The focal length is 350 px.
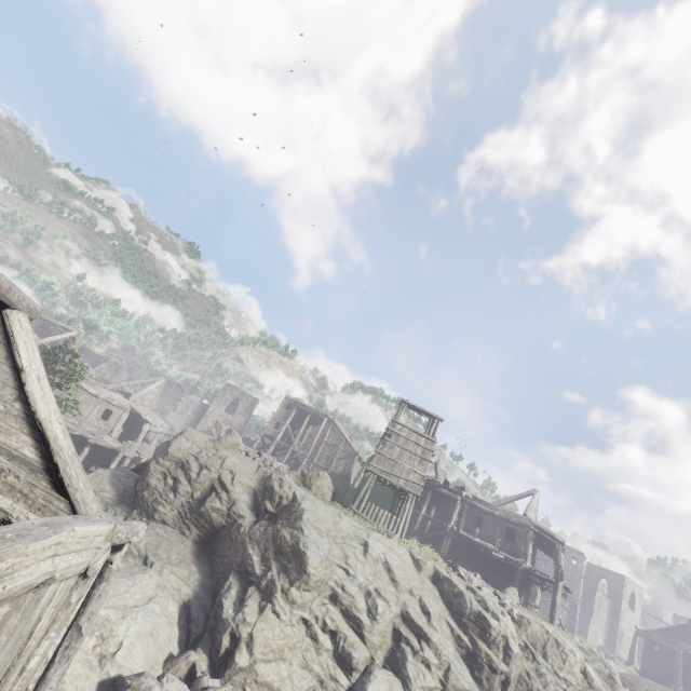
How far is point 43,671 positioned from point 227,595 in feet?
17.4

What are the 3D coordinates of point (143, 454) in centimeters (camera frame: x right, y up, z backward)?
(-1691, -906, -2886)

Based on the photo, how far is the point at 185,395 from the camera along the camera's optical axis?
182ft

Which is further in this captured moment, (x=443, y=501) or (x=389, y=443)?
(x=443, y=501)

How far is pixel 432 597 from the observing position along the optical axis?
14.6m

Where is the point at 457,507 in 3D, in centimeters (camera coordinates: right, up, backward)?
(850, -1235, -2627)

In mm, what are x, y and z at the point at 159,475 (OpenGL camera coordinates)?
(-8587, -5999, -15930)

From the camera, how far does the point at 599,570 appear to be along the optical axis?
60156mm

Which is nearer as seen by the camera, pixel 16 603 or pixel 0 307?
pixel 16 603

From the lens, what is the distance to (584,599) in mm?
58281

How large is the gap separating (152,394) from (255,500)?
22.5 metres

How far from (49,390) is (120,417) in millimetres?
24700

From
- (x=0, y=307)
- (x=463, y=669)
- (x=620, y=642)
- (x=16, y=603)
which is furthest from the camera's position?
(x=620, y=642)

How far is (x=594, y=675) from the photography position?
581 inches

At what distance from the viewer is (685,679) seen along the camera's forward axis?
39.2 metres

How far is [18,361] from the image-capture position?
710 centimetres

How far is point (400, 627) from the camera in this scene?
42.4 ft

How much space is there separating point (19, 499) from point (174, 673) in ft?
25.6

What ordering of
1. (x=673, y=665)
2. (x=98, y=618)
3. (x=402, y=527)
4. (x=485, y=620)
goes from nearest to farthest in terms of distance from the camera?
(x=98, y=618) < (x=485, y=620) < (x=402, y=527) < (x=673, y=665)

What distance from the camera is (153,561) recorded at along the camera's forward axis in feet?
42.7

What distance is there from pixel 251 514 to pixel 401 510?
13.2m

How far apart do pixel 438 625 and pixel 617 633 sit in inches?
2571

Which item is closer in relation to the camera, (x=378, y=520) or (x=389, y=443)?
(x=378, y=520)
